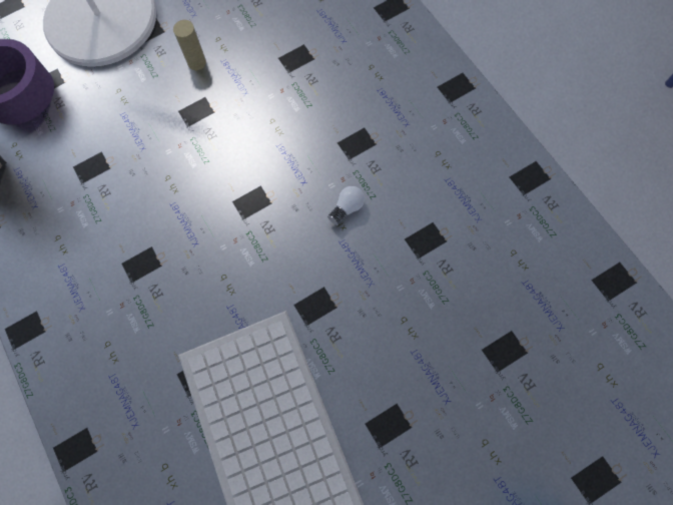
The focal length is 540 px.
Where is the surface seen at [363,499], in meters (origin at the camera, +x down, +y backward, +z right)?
(0.256, -0.560, 0.027)

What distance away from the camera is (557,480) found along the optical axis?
1.855 feet

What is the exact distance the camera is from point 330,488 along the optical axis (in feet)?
1.796

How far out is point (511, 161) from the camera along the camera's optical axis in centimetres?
67.7

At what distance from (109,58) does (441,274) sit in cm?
52.4

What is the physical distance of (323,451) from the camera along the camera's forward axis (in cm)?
55.8

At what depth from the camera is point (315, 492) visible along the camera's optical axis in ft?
1.792

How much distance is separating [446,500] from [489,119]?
453 mm

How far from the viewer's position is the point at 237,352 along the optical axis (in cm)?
59.0

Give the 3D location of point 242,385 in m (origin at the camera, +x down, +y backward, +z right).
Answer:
(0.144, -0.579, -0.102)

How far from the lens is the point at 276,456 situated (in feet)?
1.836

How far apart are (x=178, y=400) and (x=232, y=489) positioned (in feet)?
0.372

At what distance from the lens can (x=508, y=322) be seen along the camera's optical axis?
61.6 cm

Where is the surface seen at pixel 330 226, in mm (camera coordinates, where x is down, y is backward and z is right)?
(-31, -652, -7)

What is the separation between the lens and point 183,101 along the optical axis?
70.8 centimetres
